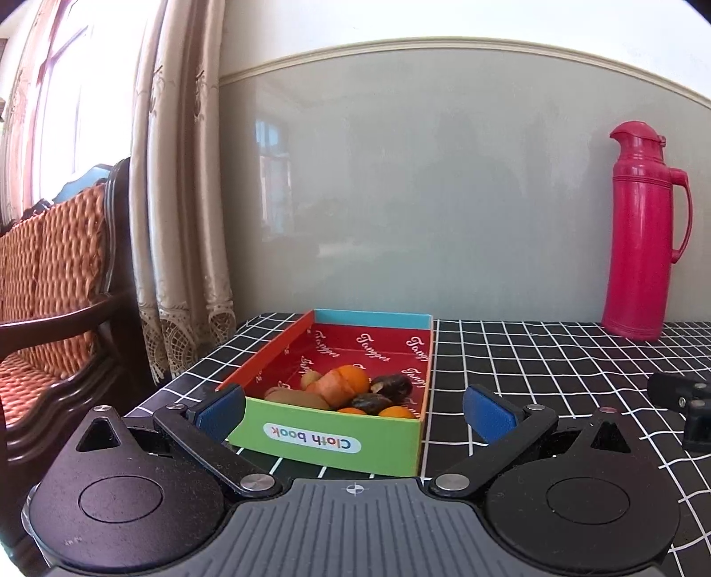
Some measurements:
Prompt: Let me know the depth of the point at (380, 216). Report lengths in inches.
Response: ~23.9in.

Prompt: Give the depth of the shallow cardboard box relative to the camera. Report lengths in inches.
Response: ~9.1in.

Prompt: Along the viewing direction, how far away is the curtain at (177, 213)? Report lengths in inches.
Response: ~22.3in.

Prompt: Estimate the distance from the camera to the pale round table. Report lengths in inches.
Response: No pale round table in view.

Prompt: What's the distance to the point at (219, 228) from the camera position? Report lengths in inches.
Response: ~24.5in.

